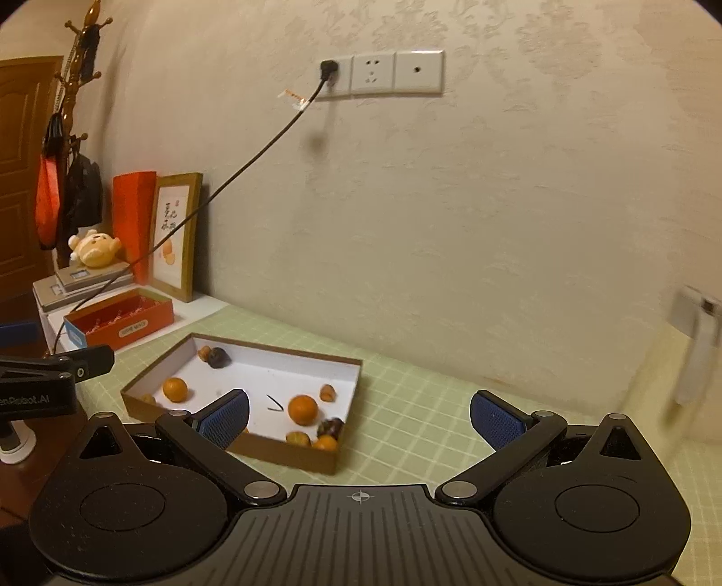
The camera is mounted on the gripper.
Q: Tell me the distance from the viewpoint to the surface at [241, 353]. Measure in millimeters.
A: 575 mm
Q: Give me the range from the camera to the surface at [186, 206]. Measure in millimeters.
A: 777 mm
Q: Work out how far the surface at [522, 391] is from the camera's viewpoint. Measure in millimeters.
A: 552 mm
